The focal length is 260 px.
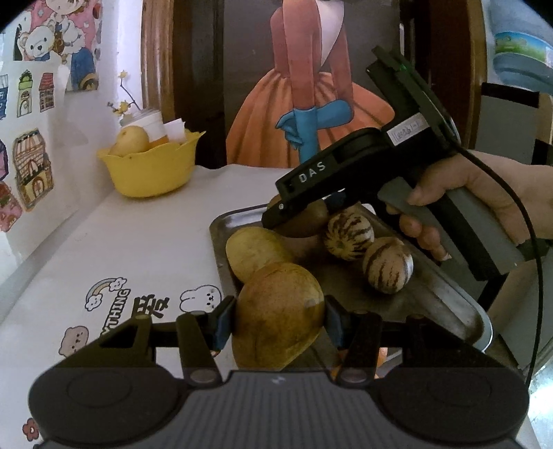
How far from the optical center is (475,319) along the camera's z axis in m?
0.17

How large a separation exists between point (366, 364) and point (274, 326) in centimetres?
6.0

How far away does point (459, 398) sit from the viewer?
0.134 feet

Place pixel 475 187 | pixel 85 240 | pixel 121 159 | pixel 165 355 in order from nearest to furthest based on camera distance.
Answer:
pixel 475 187 → pixel 165 355 → pixel 85 240 → pixel 121 159

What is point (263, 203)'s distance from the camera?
1.316 ft

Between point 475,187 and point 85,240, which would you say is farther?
point 85,240

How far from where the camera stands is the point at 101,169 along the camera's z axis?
0.41 m

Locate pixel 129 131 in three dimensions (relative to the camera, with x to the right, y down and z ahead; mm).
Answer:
(-225, -164, 318)

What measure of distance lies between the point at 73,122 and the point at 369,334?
0.49m

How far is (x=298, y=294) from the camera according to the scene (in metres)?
0.12

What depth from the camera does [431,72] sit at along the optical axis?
66.1cm

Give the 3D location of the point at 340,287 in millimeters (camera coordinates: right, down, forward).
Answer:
(58, 45, 232)

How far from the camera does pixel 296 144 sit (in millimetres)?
779

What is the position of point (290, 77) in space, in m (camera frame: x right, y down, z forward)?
(0.039, -0.488, 0.663)

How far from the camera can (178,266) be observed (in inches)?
10.28

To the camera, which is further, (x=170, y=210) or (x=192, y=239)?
(x=170, y=210)

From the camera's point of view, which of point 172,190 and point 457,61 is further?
point 457,61

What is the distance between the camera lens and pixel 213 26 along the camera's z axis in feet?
1.78

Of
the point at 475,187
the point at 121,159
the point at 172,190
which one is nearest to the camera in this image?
the point at 475,187

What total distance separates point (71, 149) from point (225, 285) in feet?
1.19

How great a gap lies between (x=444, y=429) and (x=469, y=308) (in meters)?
0.20

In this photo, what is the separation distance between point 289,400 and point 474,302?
0.21m

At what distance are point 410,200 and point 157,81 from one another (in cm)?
55.0
